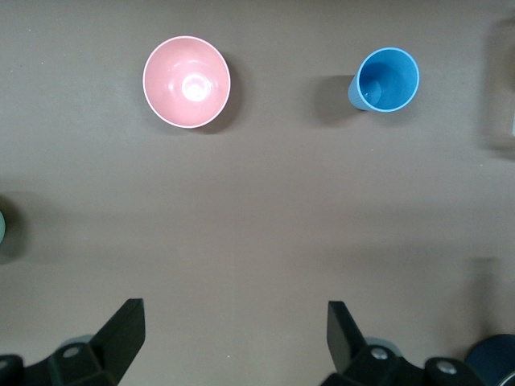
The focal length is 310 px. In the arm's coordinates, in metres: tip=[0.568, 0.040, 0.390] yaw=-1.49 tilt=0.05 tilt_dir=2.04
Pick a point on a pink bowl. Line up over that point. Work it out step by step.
Pink bowl: at (187, 76)
Going straight down, the gripper lands at: (261, 198)
Gap right in the picture ≈ -0.121 m
Gap up in the picture ≈ 0.206 m
Picture right, in the arm's axes = (cos(yaw), sin(yaw)) = (cos(-1.49), sin(-1.49)) = (0.081, -0.997)
Picture up, in the arm's axes = (-sin(yaw), cos(yaw)) = (0.997, 0.081)
Move = gap right * picture right + gap up * picture up = -0.121 * (0.081, -0.997) + 0.206 * (0.997, 0.081) = (0.196, 0.137) m
Target = tip + move = (0.568, 0.040) + (0.196, 0.137) = (0.764, 0.177) m
Length of the move = sqrt(0.196^2 + 0.137^2) = 0.239 m
Lined up before the move (within 0.02 m)? 0.239 >= 0.02, so no
